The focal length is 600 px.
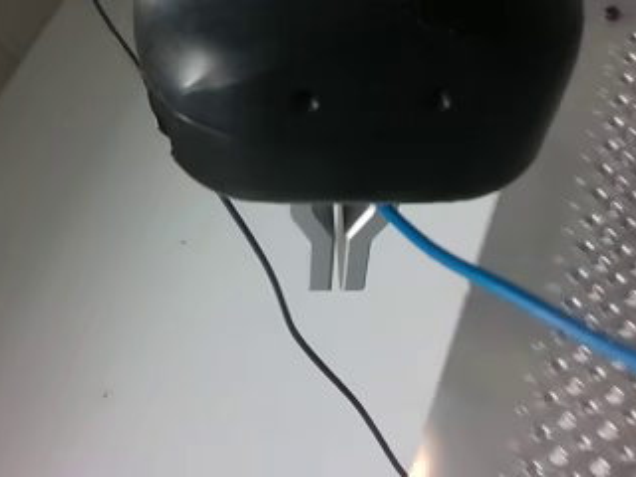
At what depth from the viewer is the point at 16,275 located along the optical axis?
167.3 centimetres

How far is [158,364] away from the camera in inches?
51.42

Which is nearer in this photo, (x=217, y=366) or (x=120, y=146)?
(x=217, y=366)

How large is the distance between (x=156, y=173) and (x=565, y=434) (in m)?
1.486

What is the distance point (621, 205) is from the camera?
1.274ft

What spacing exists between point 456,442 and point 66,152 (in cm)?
182.7

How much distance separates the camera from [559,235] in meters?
0.392

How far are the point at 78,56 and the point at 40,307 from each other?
105.1 cm

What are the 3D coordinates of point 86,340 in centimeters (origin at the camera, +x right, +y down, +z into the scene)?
(-56.1, 24.8, 143.6)

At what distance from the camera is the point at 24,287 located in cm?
163.3

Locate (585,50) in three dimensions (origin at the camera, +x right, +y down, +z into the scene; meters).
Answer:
(0.198, -0.139, 0.464)

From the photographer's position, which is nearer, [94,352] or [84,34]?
[94,352]

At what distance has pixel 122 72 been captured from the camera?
79.43 inches

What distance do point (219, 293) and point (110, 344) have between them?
11.92 inches

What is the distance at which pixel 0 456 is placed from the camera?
1.355 metres

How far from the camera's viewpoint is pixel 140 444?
1.216 m

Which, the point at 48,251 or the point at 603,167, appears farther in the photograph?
the point at 48,251
